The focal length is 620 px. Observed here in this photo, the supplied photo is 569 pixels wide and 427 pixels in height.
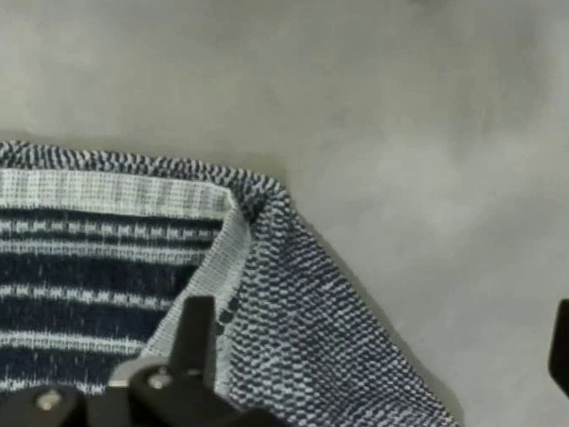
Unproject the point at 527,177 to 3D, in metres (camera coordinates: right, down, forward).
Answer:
(0.104, -0.015, 0.272)

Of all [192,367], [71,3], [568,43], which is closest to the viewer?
[192,367]

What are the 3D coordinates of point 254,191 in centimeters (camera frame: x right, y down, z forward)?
(-1.2, -0.9, 25.3)

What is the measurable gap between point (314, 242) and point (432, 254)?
0.054 metres

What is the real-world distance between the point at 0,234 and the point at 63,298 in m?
0.034

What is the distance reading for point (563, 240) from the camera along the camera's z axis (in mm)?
279

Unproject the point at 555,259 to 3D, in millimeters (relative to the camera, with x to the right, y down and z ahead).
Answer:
(120, 21, 280)

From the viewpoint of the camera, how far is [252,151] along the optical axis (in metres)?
0.254

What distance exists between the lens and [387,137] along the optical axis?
260 millimetres

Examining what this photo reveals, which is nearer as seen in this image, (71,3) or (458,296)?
(71,3)

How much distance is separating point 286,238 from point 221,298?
0.036 metres

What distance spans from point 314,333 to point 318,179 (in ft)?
0.209

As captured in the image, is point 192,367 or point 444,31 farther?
point 444,31

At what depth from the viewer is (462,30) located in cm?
25.7

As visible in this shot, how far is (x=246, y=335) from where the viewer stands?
24.6cm

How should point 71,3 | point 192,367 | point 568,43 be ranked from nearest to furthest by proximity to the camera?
1. point 192,367
2. point 71,3
3. point 568,43

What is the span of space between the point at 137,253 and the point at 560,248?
0.184m

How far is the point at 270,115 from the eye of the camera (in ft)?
0.828

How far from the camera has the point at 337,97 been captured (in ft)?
0.836

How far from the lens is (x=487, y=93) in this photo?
0.263 m

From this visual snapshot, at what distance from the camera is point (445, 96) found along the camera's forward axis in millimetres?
261

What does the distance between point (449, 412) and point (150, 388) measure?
211 millimetres

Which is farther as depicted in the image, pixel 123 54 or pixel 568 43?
pixel 568 43
